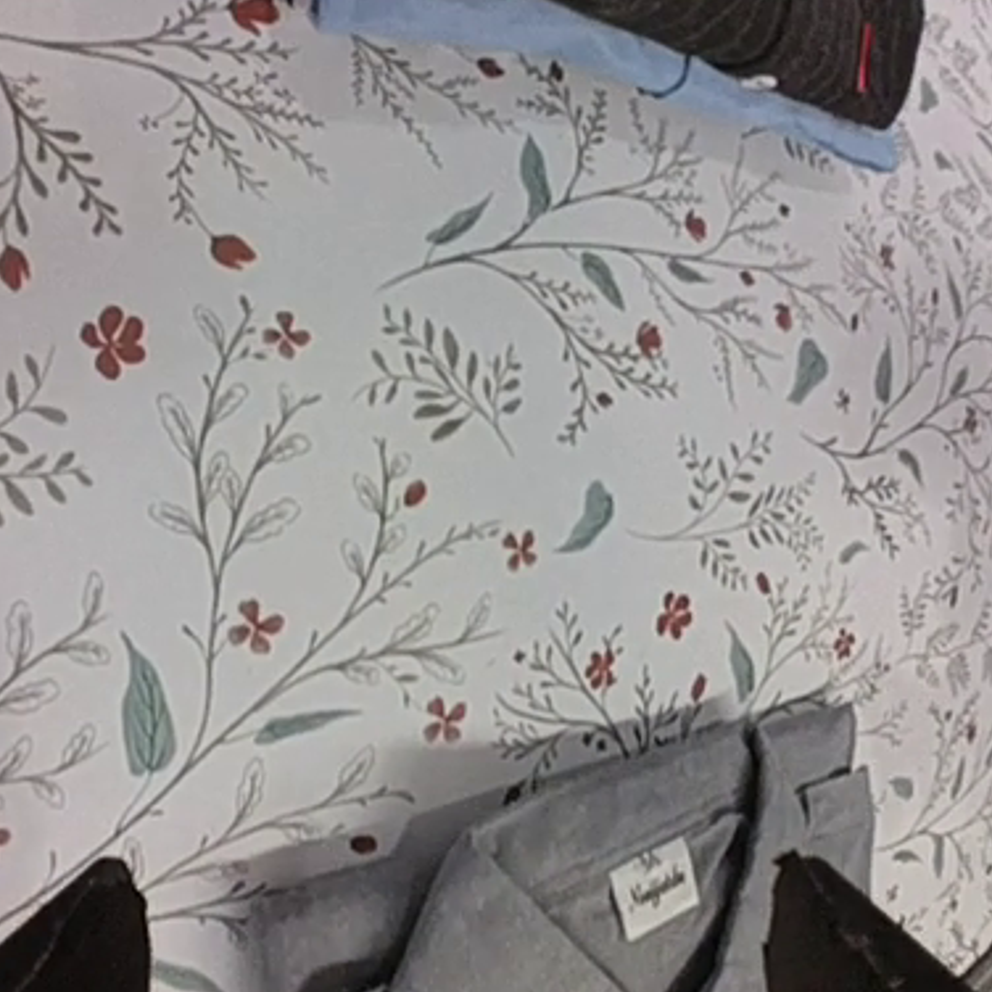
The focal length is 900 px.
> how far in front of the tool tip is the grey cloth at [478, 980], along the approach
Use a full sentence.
Looking down the gripper's axis, the fingertips are behind the grey cloth at [478, 980] by 2.5 in.
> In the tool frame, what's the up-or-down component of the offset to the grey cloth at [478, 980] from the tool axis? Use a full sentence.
The tool-frame vertical offset from the gripper line to the grey cloth at [478, 980] comes out to 4.8 in down.
